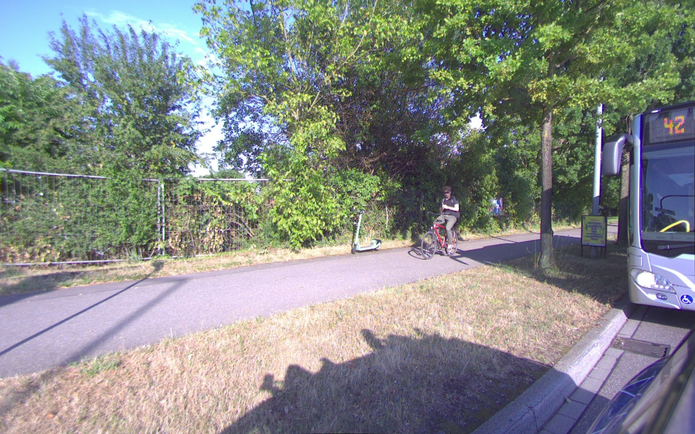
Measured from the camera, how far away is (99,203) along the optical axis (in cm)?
776

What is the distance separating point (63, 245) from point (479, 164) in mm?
13101

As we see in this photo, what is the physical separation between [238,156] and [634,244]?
9601mm

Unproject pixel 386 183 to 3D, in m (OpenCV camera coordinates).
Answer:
(1.41, -0.91, 11.65)

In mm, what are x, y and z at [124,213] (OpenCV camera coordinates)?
(-4872, 8, 8020)

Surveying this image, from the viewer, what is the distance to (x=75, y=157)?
821 centimetres

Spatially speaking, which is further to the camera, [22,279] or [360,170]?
[360,170]

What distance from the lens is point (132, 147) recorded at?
7880mm

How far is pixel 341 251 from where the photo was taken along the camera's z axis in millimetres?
9601

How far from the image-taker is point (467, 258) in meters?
9.32

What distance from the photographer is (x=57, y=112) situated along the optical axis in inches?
322

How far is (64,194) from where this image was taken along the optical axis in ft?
24.5

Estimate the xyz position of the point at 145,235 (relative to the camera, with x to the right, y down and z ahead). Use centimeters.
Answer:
(-451, 50, 820)

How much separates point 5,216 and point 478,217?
1566cm

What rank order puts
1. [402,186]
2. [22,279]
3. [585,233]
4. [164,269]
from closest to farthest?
1. [22,279]
2. [164,269]
3. [585,233]
4. [402,186]

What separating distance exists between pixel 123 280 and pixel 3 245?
3.28 meters

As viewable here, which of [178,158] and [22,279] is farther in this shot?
[178,158]

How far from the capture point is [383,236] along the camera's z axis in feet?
38.3

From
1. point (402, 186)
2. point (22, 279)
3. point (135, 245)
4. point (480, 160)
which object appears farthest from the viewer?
point (480, 160)

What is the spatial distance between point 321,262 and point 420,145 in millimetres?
7376

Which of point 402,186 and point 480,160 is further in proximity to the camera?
point 480,160

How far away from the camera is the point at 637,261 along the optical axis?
4.90 m

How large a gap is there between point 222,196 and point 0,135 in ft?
15.3
